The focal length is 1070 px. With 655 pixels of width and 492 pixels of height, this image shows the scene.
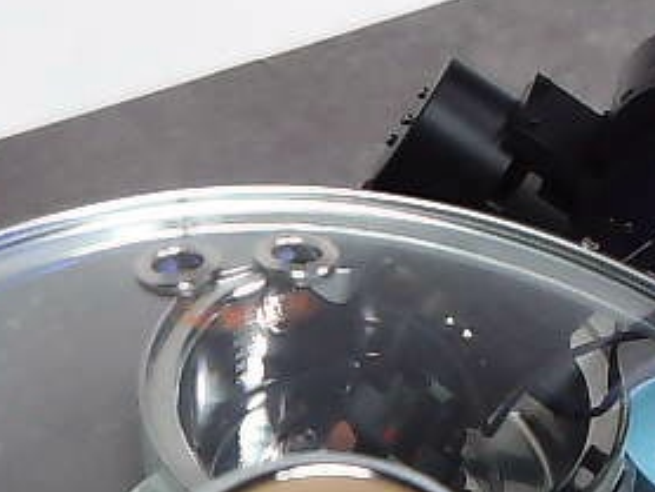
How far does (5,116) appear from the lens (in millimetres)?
939

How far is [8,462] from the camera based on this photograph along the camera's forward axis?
0.587 feet

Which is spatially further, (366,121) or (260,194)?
(366,121)

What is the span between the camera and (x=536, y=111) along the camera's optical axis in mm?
465

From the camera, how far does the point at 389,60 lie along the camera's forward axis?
1044mm

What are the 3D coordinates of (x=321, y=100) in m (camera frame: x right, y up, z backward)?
(-0.005, 0.132, -0.989)

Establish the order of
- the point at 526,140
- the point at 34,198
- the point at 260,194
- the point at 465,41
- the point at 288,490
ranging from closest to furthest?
the point at 288,490, the point at 260,194, the point at 526,140, the point at 34,198, the point at 465,41

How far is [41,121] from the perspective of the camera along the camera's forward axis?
95.7 cm

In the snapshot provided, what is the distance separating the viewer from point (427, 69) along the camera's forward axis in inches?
40.52

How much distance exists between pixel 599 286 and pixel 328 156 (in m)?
0.720

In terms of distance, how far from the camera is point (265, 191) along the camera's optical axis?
0.202 metres

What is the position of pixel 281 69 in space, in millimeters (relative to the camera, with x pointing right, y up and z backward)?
(-44, 167, -1035)

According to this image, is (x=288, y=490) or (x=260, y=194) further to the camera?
(x=260, y=194)

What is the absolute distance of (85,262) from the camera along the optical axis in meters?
0.193

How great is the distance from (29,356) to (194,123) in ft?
2.584

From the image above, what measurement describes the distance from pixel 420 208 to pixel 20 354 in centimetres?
7.9

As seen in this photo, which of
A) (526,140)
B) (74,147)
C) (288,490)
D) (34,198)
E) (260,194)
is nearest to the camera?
(288,490)

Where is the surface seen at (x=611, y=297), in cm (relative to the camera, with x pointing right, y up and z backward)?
(5.3, -1.0, -19.9)

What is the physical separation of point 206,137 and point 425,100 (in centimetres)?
49.4

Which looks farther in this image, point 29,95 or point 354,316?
point 29,95

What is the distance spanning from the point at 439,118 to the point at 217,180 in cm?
45.0

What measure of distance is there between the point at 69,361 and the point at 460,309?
0.075 m

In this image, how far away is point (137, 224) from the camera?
0.197 metres
